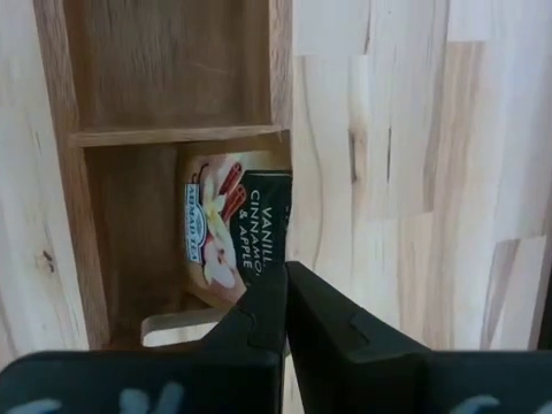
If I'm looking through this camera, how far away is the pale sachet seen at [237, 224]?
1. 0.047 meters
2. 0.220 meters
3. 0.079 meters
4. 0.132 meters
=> 4. 0.132 meters
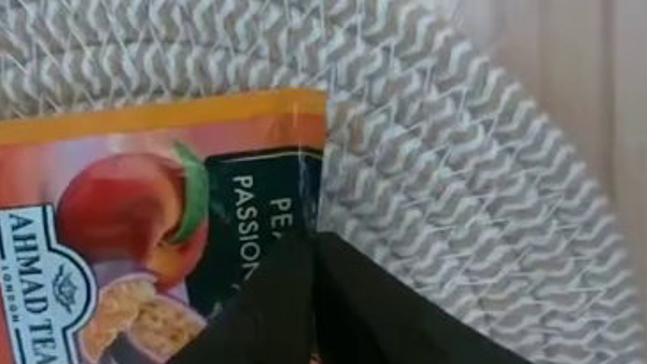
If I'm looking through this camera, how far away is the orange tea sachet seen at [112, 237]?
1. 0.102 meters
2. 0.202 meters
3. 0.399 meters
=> 1. 0.102 meters
